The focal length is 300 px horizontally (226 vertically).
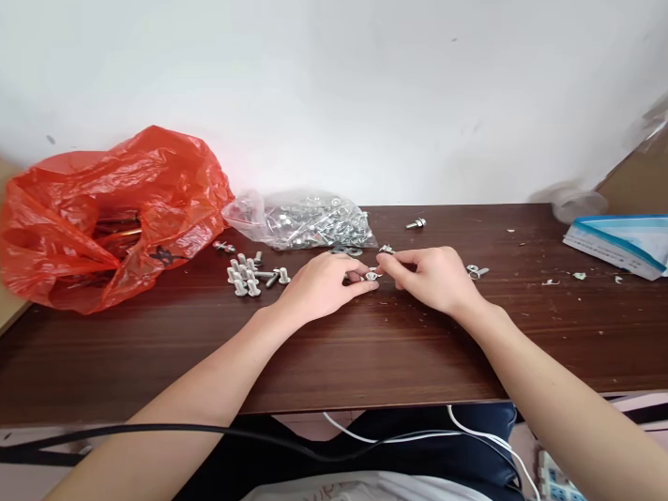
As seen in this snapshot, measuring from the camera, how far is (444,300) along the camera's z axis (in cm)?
27.5

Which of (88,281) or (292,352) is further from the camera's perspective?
(88,281)

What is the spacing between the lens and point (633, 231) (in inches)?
15.30

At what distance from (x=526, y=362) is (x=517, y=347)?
16 millimetres

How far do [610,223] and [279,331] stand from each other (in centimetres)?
44.7

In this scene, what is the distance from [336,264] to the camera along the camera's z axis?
296 millimetres

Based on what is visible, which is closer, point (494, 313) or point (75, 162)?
point (494, 313)

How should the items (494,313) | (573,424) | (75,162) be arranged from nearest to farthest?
1. (573,424)
2. (494,313)
3. (75,162)

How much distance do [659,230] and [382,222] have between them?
0.33 m

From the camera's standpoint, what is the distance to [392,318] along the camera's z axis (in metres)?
0.31

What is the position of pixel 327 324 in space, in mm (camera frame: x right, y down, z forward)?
(-7, 101, 304)

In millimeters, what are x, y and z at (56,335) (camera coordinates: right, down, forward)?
(-283, 116, 296)

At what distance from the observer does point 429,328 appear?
0.30 meters

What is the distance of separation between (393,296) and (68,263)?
34.9cm

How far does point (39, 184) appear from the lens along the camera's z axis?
33.5cm

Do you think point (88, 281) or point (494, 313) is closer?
point (494, 313)

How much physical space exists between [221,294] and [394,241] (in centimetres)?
24.9

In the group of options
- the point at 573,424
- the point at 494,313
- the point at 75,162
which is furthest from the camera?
the point at 75,162

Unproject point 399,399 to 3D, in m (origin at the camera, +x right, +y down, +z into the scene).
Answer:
(0.054, 0.163, 0.238)

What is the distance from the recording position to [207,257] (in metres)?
0.40

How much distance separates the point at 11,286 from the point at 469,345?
45.4cm

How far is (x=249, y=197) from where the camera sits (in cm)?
37.7

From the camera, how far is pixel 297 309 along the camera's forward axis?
0.26m
